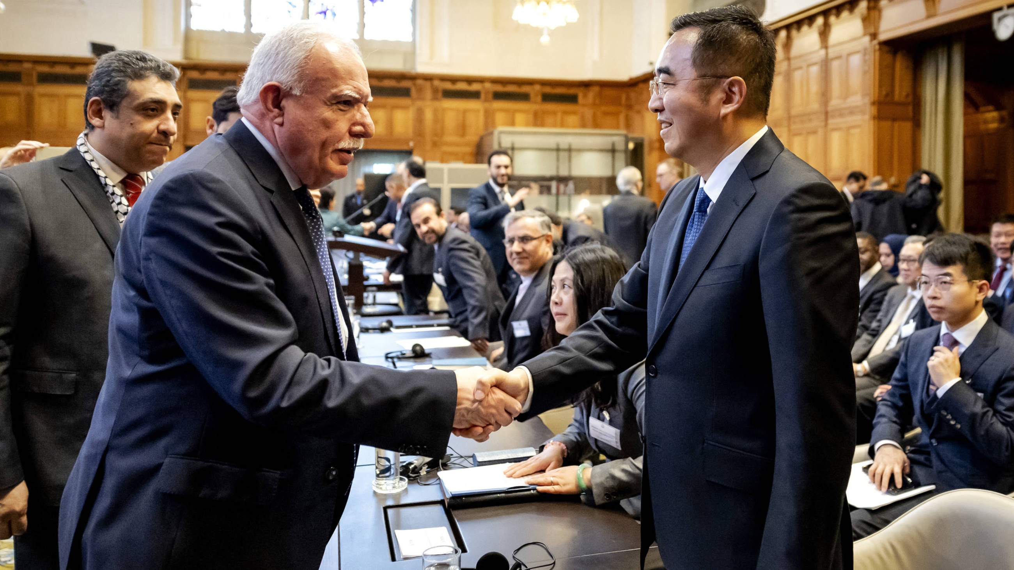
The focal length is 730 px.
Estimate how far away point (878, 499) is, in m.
2.631
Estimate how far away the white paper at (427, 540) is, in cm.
175.7
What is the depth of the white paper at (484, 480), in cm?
205.1
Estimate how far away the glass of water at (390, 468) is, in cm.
211.3
